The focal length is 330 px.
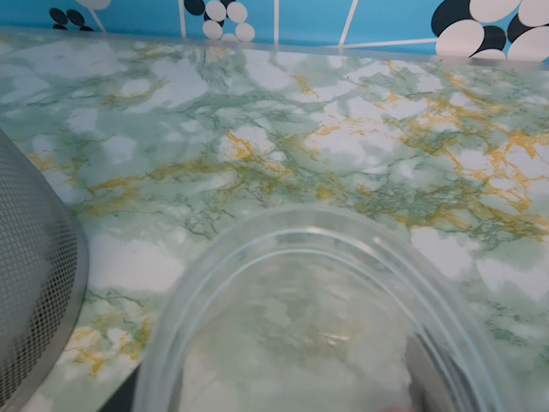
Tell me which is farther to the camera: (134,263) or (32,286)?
(134,263)

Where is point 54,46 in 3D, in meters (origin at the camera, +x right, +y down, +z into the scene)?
(-0.259, -0.176, 0.373)

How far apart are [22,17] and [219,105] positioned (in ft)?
0.99

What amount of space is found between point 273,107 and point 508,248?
0.24m

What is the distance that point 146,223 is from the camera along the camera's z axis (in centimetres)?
27.3

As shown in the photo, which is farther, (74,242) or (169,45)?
(169,45)

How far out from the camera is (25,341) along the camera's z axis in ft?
0.65

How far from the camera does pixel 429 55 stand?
1.287ft

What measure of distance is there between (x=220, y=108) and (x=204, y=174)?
0.259ft

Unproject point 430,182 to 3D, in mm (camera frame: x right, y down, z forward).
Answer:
(146, -21, 297)

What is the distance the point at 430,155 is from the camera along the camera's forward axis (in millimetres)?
312

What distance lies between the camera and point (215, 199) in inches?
11.19

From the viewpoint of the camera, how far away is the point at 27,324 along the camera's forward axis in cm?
19.6

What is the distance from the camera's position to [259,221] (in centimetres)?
27.2

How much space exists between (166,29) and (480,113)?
39.4 cm

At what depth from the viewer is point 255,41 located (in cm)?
41.2

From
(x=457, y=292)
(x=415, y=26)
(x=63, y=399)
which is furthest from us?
(x=415, y=26)

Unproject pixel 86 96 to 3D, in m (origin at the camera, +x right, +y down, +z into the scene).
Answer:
(-0.197, -0.108, 0.337)

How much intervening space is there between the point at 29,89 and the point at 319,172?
315mm

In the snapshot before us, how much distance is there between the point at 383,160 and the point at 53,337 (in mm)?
285

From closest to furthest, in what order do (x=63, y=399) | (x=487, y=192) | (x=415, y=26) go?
(x=63, y=399)
(x=487, y=192)
(x=415, y=26)

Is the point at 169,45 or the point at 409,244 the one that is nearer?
the point at 409,244

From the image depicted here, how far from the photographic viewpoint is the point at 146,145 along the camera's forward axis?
30.9 centimetres
